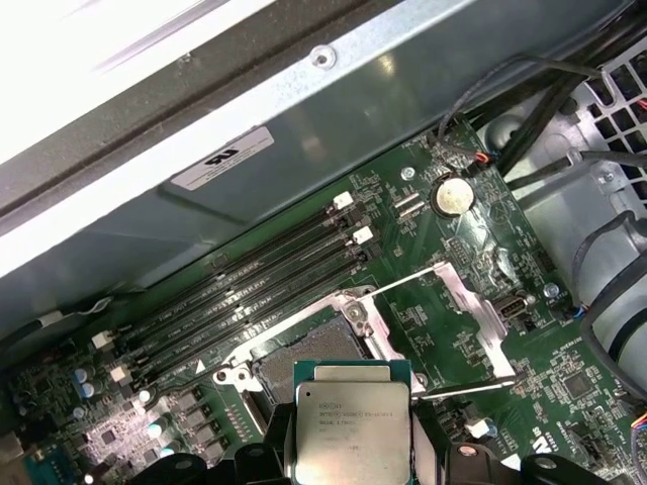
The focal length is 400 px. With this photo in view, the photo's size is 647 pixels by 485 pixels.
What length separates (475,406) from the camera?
20.2cm

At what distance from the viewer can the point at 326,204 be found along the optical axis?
0.723 ft

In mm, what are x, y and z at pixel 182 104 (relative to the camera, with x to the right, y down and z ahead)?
(-26, -27, 75)

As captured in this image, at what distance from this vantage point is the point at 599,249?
230 mm

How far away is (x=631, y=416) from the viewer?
8.44 inches

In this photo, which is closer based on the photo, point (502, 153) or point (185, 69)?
point (185, 69)

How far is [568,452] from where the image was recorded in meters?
0.216

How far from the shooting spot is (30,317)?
17.0 centimetres

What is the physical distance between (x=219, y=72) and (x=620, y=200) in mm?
250

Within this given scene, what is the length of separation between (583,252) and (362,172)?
0.137m

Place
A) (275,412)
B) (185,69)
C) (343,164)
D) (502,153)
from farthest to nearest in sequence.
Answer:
(502,153)
(343,164)
(275,412)
(185,69)

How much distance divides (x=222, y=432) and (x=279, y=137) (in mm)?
176

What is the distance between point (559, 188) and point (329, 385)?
182 millimetres

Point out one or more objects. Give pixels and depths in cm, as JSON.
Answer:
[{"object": "cover", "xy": [469, 307], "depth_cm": 20.1}, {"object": "cpu", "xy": [352, 424], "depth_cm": 14.8}, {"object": "thin lever", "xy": [469, 389], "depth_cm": 21.6}]

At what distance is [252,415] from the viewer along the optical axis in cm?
21.7

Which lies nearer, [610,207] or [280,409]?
[280,409]

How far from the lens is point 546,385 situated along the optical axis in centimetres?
21.7

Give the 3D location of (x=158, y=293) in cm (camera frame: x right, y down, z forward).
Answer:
(-9.3, 2.6, 22.6)
